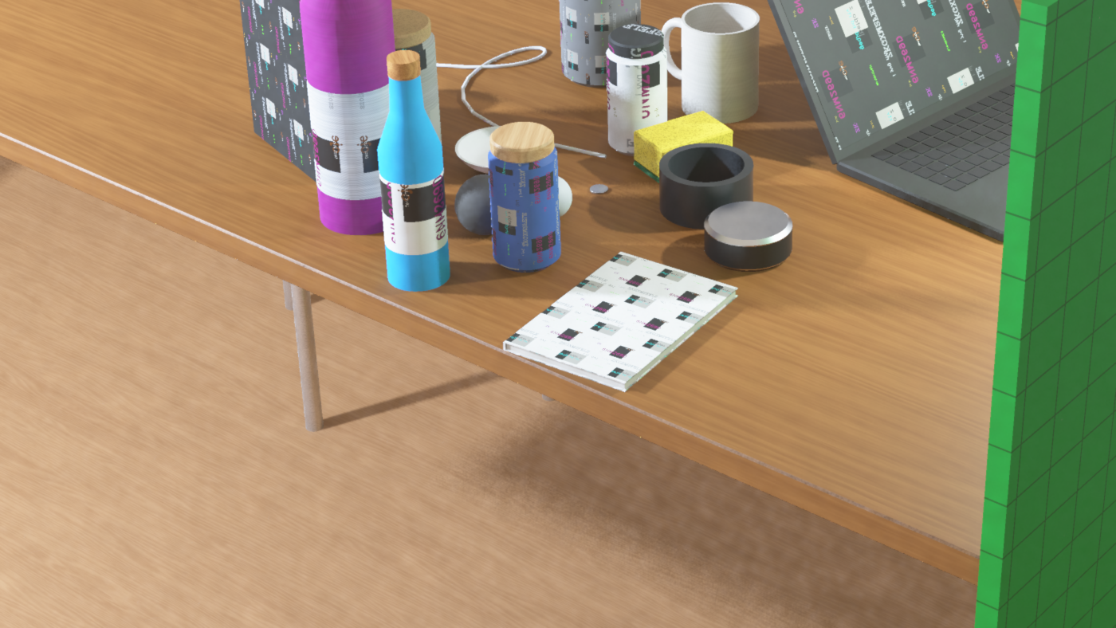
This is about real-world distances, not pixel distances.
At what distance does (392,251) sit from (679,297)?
275mm

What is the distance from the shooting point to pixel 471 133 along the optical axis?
8.122 ft

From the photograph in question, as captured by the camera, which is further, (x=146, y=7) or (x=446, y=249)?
(x=146, y=7)

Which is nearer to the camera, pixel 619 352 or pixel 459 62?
pixel 619 352

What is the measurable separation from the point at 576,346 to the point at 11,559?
62.59 inches

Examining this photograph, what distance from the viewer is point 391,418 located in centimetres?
373.6

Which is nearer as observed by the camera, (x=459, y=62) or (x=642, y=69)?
(x=642, y=69)

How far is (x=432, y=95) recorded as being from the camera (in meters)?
2.44

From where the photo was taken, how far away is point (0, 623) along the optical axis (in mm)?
3323

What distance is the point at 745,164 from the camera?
92.00 inches

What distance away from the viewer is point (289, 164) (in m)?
2.47

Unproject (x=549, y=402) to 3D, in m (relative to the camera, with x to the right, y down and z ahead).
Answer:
(-0.013, 0.141, 3.763)

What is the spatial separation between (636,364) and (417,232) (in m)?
0.26

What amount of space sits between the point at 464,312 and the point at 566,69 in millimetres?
501

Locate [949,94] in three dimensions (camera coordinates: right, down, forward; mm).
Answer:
(419, -235, 2516)

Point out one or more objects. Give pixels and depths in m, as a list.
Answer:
- jar [634,83]: 2.413 m

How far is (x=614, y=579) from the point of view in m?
3.36

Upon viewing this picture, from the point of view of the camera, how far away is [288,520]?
11.524 feet
